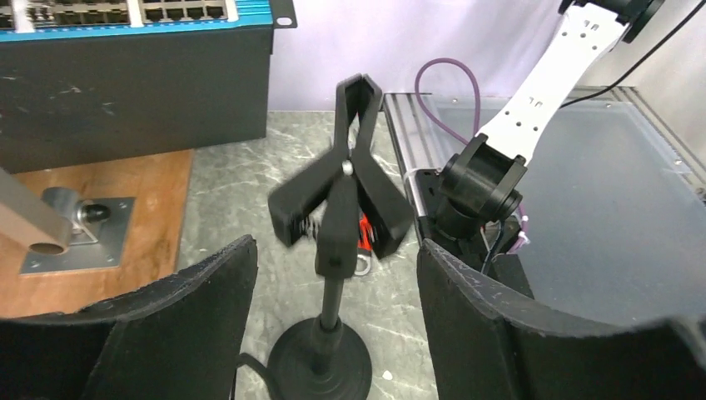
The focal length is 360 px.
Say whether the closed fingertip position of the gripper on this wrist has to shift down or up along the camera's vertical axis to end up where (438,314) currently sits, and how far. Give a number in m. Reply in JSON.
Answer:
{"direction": "down", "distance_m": 0.018}

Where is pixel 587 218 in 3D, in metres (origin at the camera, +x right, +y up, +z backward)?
(0.362, -0.025, -0.548)

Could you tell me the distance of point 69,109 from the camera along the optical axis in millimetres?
333

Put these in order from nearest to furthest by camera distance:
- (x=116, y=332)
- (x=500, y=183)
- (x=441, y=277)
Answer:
1. (x=116, y=332)
2. (x=441, y=277)
3. (x=500, y=183)

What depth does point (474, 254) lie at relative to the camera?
473mm

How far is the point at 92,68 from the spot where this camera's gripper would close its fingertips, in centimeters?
26.6

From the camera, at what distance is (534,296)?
0.46m

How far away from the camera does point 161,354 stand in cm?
7.6

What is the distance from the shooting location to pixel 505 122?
391 millimetres

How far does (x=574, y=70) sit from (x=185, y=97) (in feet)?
1.34

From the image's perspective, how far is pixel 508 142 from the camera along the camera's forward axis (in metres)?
0.39

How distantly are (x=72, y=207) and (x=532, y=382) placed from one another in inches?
18.02

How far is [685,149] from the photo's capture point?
0.68 meters

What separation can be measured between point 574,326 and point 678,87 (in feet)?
4.05

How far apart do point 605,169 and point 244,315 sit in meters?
0.69

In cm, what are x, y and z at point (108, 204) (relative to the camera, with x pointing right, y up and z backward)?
(-30.6, -0.3, -44.8)

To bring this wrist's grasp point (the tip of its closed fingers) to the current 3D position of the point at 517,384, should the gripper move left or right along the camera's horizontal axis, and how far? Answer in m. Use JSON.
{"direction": "right", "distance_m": 0.035}

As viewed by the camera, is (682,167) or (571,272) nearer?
(571,272)

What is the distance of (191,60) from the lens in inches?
11.77

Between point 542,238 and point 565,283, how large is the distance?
6.9 centimetres

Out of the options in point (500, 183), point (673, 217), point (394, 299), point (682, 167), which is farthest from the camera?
point (682, 167)

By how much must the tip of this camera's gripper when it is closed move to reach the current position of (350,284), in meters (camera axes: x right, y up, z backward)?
(0.005, -0.083, -0.293)

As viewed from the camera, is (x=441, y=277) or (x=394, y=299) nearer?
(x=441, y=277)

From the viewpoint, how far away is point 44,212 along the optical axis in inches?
13.17

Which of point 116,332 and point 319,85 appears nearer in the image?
point 116,332

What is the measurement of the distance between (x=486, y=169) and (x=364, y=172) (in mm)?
296

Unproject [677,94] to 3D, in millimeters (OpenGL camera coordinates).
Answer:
(868, 287, -949)
